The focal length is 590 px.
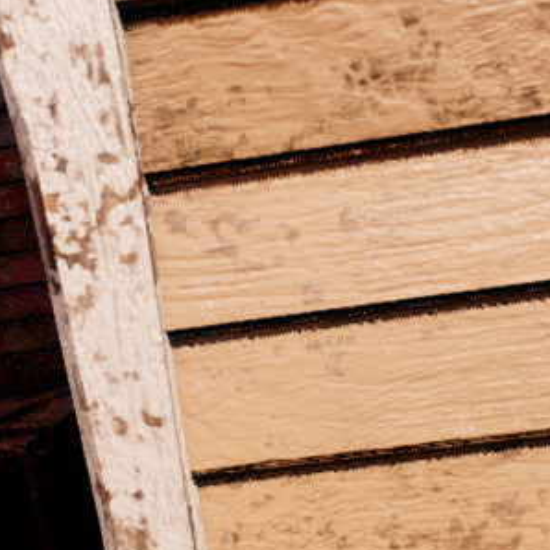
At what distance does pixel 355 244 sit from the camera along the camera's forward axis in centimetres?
80

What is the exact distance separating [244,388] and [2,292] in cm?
356

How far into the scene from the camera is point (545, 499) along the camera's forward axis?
0.81 meters

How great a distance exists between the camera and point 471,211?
787 mm

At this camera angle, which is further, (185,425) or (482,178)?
(185,425)

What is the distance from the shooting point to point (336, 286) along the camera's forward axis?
0.81 m

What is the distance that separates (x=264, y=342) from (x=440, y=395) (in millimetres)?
260

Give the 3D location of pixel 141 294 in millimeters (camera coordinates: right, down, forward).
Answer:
(-177, 30, 815)

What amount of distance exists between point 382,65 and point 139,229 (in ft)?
1.26

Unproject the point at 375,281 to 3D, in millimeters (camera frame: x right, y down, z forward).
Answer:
(140, 12, 801)

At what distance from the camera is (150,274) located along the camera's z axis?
0.81 meters

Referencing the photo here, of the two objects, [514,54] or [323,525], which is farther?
[323,525]

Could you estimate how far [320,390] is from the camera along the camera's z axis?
2.72 feet

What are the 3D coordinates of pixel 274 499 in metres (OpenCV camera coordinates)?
(0.00, 0.34, 0.86)

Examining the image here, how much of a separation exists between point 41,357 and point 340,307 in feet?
11.8

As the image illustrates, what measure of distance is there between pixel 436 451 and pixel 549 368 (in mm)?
198

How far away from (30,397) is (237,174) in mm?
3518

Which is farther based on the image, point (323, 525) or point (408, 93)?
point (323, 525)

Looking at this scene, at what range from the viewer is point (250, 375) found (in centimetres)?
84

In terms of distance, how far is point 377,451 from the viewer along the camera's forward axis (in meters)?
0.82

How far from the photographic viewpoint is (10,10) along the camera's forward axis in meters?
0.80
